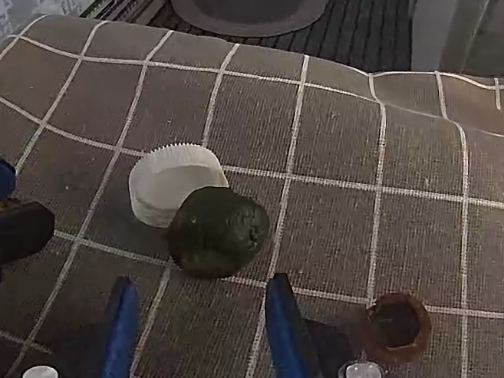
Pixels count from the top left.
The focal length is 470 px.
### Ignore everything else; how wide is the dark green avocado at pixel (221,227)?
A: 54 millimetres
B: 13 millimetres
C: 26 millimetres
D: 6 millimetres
C

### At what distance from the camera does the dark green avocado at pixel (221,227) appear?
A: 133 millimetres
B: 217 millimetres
A

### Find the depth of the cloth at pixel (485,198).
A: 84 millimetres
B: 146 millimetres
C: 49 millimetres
B

